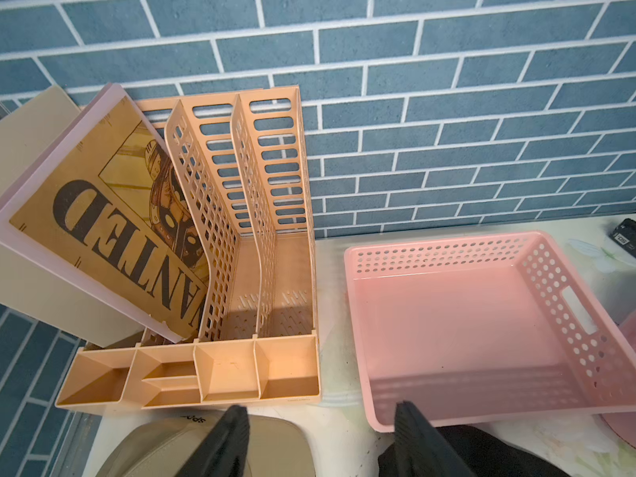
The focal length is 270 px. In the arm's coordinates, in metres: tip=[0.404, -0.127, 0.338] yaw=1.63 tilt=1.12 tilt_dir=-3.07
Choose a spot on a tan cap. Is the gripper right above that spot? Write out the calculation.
Tan cap: pixel (156, 449)
Spot straight below the gripper: (328, 457)
Error right in the picture ~ -0.181 m
Error up in the picture ~ 0.004 m
Picture right, in the arm's axes = (cos(yaw), sin(yaw)) = (cos(1.63), sin(1.63)) = (-0.059, 0.998)
Picture up, in the arm's axes = (-sin(yaw), cos(yaw)) = (-0.998, -0.059)
Move = error right * picture right + error up * picture up = -0.181 * (-0.059, 0.998) + 0.004 * (-0.998, -0.059) = (0.007, -0.181) m
Target = tip + move = (0.404, -0.127) + (0.007, -0.181) = (0.411, -0.308) m
Length of the move = sqrt(0.007**2 + (-0.181)**2) = 0.181 m
Lined up (within 0.02 m)? 0.181 >= 0.02, so no
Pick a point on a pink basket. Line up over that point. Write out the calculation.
Pink basket: pixel (487, 336)
Spot straight below the gripper: (328, 457)
Error right in the picture ~ 0.262 m
Error up in the picture ~ 0.147 m
Picture right, in the arm's axes = (cos(yaw), sin(yaw)) = (cos(1.63), sin(1.63)) = (-0.059, 0.998)
Picture up, in the arm's axes = (-sin(yaw), cos(yaw)) = (-0.998, -0.059)
Move = error right * picture right + error up * picture up = 0.262 * (-0.059, 0.998) + 0.147 * (-0.998, -0.059) = (-0.162, 0.253) m
Target = tip + move = (0.404, -0.127) + (-0.162, 0.253) = (0.242, 0.126) m
Length of the move = sqrt((-0.162)**2 + 0.253**2) = 0.300 m
Already lined up (within 0.02 m)? 0.300 >= 0.02, so no
